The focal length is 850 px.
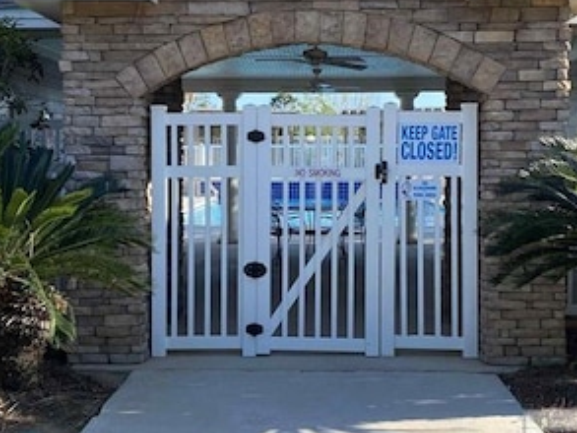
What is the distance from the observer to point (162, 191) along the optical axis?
7.50m

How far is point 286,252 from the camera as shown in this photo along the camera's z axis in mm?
7658

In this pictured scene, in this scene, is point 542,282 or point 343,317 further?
point 343,317

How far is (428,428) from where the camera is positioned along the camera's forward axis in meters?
5.73

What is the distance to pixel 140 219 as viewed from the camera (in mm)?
7380

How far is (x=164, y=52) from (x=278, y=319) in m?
2.54

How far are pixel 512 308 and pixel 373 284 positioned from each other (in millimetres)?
1203

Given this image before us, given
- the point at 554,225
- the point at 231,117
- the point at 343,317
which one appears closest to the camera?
the point at 554,225

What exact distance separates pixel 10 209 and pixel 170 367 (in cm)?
205

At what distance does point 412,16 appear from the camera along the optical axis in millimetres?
7182

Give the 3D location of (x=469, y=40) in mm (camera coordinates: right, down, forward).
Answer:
(1532, -1492, 7176)

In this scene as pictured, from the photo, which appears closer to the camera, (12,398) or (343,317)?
(12,398)

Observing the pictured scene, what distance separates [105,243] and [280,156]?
1.78 metres

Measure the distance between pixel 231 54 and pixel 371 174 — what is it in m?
1.60

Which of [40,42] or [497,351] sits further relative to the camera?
[40,42]

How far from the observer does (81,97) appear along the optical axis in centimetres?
731

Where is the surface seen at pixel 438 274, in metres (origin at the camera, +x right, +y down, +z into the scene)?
(1.30, 0.50, 7.45)

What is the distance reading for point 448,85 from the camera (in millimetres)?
9751

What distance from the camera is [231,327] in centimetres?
861

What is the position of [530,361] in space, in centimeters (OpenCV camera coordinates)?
(206, 123, 729)

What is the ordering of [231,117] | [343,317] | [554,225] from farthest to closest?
[343,317] > [231,117] > [554,225]

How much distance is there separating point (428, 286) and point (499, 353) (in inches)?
104

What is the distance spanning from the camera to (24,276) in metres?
6.13
